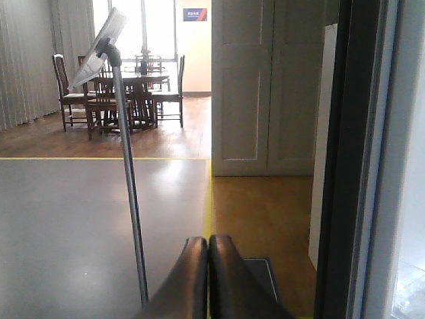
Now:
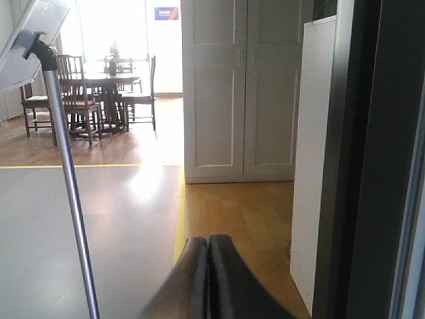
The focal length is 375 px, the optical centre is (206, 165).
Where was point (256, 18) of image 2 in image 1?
[282, 20]
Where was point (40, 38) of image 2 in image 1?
[110, 41]
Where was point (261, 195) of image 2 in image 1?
[283, 188]
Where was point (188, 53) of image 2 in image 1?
[217, 53]
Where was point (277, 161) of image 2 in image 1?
[300, 156]
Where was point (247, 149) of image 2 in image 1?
[271, 145]
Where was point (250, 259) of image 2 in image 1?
[271, 243]
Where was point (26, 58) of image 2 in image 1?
[99, 57]
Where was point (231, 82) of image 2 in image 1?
[256, 81]
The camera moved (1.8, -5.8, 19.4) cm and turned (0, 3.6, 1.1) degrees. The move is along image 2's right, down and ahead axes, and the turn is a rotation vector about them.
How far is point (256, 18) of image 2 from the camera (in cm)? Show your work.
Same point in image 1: (282, 20)
Lens distortion: small
Corrected for the turn = (282, 20) rotated by (0, -3.6, -1.1) degrees = (255, 20)
Shift in y = 20 - 18 = 2 px, too small to triangulate
Depth by eye ≈ 285.8 cm
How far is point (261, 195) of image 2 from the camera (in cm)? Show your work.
Same point in image 1: (283, 188)
Lens distortion: small
Corrected for the turn = (283, 188) rotated by (0, -3.6, -1.1) degrees = (259, 187)
Shift in y = 187 - 195 = -8 px, too small to triangulate
Depth by eye ≈ 292.9 cm
